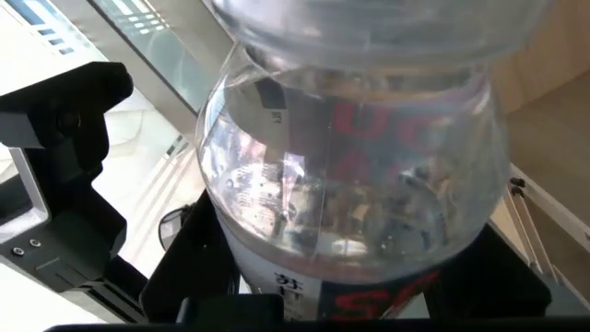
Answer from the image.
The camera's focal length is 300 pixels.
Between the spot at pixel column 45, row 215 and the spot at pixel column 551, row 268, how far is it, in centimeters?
128.7cm

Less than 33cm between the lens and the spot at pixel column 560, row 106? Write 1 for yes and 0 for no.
0

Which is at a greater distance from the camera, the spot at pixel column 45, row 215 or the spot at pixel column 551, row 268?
The spot at pixel column 551, row 268

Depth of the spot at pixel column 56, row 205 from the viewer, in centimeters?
22.1cm

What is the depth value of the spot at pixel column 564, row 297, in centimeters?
95.9cm

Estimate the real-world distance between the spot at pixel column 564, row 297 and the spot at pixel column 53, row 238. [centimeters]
132.5cm

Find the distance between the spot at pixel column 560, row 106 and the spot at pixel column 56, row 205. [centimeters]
99.2cm

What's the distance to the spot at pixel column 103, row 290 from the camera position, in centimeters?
26.4cm

